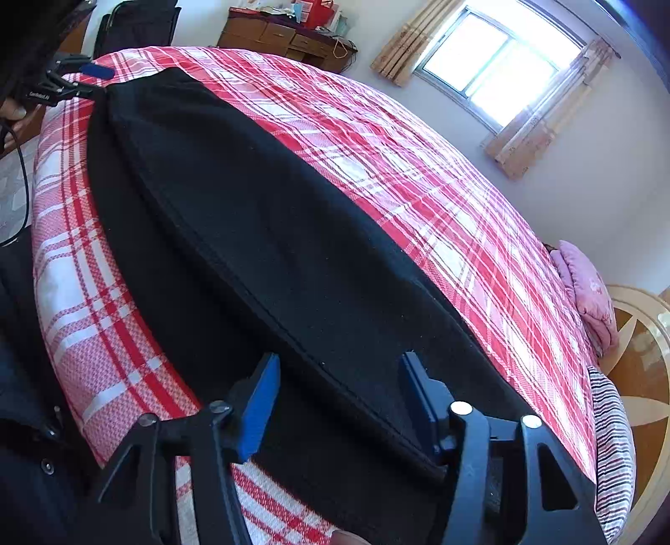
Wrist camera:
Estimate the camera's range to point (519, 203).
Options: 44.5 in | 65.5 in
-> 65.5 in
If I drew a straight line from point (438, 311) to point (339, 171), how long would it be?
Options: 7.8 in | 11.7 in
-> 7.8 in
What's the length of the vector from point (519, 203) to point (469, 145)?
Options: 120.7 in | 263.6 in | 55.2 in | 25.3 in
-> 25.3 in
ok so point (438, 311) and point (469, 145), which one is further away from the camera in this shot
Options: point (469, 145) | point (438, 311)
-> point (469, 145)
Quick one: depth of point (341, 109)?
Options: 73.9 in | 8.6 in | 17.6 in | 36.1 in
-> 17.6 in
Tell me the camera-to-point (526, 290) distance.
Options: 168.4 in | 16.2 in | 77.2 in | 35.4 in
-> 16.2 in
